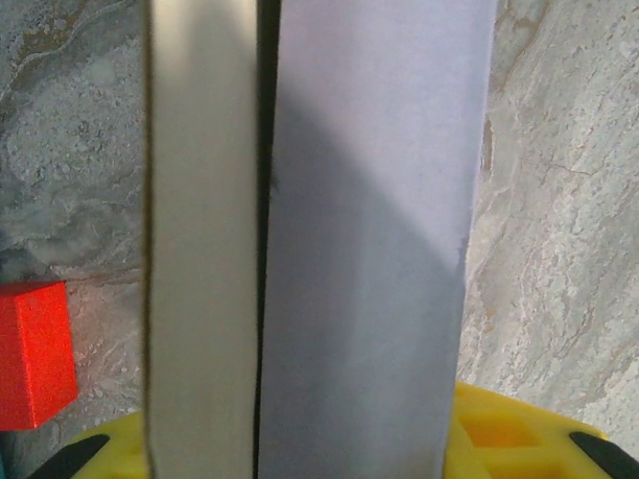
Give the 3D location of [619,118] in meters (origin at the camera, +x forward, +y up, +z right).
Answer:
(0.175, 0.053, 0.132)

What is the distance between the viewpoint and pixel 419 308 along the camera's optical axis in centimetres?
5.4

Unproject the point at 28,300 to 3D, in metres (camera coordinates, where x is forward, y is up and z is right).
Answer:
(0.177, -0.026, -0.125)

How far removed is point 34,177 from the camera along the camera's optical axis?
19.7 cm

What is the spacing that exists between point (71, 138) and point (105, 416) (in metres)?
0.138

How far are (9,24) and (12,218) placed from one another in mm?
90

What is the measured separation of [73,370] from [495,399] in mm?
204

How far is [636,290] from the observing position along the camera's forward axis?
0.182 metres

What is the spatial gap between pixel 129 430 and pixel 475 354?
0.163m

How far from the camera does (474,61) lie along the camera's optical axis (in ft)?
0.164

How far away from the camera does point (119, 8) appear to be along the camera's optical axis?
0.186m

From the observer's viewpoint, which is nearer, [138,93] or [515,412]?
[515,412]

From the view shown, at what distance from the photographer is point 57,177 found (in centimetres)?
19.6

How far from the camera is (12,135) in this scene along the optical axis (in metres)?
0.196

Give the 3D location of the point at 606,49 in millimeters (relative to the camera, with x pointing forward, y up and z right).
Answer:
(173, 82, 124)

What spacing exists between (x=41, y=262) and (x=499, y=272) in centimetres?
21.9

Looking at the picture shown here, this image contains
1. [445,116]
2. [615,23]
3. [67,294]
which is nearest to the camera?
[445,116]

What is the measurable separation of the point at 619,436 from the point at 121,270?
0.251m

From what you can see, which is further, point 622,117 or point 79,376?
point 79,376

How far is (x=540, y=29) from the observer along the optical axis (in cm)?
17.4

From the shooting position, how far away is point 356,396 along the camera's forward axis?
0.056 metres

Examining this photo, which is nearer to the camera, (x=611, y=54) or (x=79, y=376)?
(x=611, y=54)

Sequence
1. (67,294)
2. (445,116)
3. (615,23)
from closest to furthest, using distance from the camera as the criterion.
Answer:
1. (445,116)
2. (615,23)
3. (67,294)
